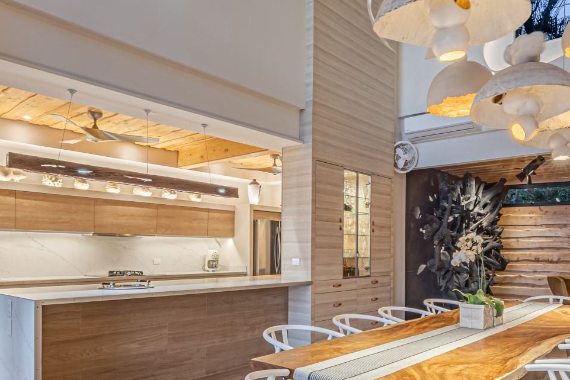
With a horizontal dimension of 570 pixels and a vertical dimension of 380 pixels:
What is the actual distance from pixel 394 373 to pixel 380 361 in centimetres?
21

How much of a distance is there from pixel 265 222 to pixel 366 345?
18.9 ft

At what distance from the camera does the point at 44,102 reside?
198 inches

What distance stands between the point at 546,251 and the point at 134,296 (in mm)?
7979

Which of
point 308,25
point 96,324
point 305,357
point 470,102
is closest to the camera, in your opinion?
point 305,357

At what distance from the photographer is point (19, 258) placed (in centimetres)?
608

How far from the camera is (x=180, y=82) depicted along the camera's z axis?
4.27m

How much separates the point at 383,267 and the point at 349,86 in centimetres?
237

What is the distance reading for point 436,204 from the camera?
6.84 metres

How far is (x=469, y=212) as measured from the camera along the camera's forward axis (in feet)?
22.1

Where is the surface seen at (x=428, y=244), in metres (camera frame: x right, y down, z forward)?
(2.12, 0.82, 6.83)

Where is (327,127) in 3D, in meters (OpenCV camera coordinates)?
(0.51, -0.69, 5.62)

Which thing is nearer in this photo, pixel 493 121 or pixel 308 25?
pixel 493 121

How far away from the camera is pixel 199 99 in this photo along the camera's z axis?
14.5ft

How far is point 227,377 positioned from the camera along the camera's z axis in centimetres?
436

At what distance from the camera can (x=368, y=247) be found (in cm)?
612

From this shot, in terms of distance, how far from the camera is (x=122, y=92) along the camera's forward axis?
3.84m

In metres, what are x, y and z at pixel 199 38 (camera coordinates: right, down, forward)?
(-0.70, -1.27, 4.38)

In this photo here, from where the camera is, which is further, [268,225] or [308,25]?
[268,225]

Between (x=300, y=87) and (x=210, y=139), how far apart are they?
1624mm

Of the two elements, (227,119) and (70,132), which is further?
(70,132)

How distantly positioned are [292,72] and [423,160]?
2.34 meters

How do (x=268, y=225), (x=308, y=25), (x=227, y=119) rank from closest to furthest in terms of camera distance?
(x=227, y=119), (x=308, y=25), (x=268, y=225)
